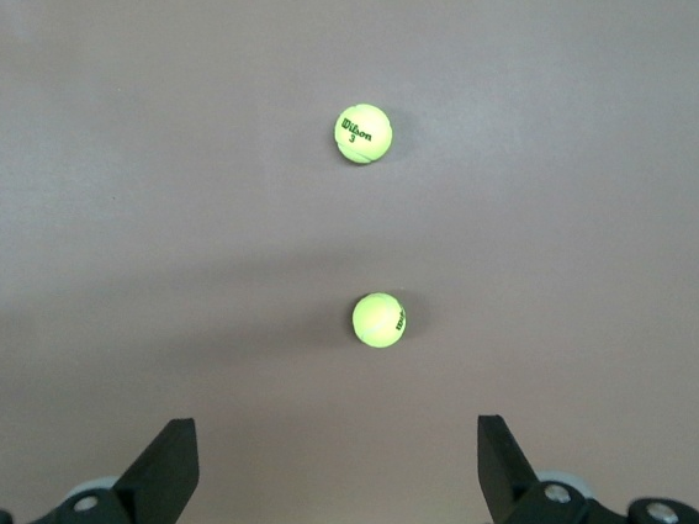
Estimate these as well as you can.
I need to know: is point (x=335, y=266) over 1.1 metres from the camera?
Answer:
No.
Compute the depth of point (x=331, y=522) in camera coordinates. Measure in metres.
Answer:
About 0.701 metres.
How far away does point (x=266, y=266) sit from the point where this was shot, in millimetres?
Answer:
About 640 millimetres.
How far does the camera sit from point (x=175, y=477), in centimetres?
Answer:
About 13.9 centimetres.
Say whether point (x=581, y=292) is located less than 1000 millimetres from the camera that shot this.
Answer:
Yes.
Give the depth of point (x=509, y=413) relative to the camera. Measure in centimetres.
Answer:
About 65.8 centimetres.
